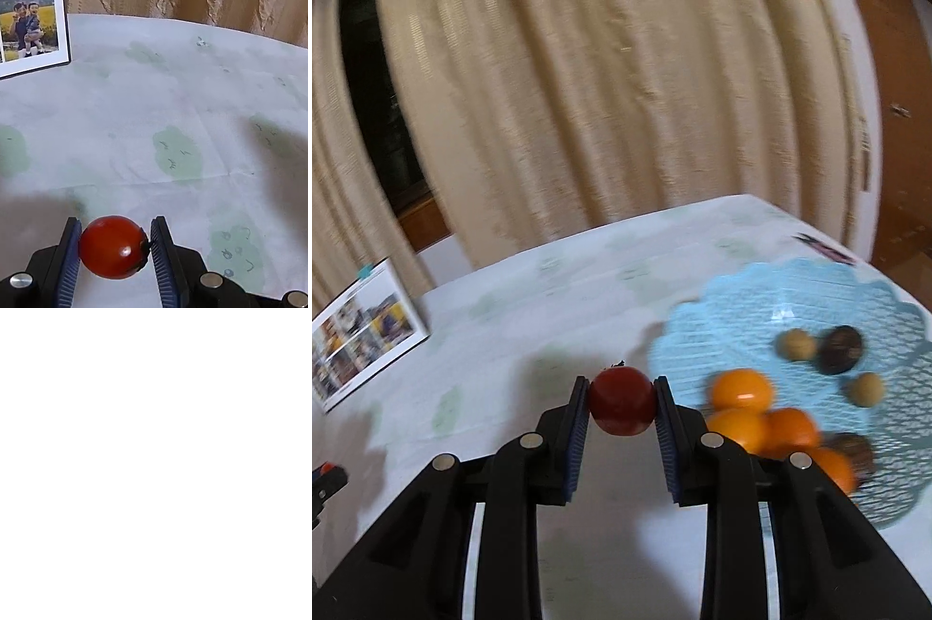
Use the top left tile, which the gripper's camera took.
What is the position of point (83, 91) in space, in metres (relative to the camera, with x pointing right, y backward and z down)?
(-0.074, -0.297, -0.067)

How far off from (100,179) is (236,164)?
12.6 centimetres

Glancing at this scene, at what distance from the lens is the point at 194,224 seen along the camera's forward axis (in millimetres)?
209

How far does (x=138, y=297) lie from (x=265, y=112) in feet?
0.891

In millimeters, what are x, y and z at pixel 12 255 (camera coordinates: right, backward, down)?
(-88, -160, 65)

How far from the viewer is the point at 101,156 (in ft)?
0.780

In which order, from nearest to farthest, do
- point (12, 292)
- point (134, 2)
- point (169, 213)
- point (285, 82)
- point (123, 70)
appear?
point (12, 292)
point (169, 213)
point (123, 70)
point (285, 82)
point (134, 2)

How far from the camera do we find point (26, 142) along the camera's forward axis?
0.230 m

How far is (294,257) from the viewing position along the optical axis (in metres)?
0.203

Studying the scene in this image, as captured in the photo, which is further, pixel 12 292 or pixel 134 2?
pixel 134 2

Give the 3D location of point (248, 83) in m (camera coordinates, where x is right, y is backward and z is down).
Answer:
(0.134, -0.383, -0.096)

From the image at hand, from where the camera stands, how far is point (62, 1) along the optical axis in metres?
0.292

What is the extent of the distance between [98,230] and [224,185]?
157 millimetres

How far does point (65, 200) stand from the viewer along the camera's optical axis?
0.200m

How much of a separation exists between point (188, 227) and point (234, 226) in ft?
0.126

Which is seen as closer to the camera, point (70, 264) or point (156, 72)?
point (70, 264)

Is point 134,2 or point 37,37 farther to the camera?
point 134,2

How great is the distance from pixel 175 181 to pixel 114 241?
0.134m

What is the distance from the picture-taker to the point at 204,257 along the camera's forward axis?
0.191 meters

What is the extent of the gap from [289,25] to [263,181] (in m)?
0.763

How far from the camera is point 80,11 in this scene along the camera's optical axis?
0.600 m

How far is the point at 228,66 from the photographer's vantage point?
1.338 feet

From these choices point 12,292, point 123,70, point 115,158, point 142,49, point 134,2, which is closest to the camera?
point 12,292
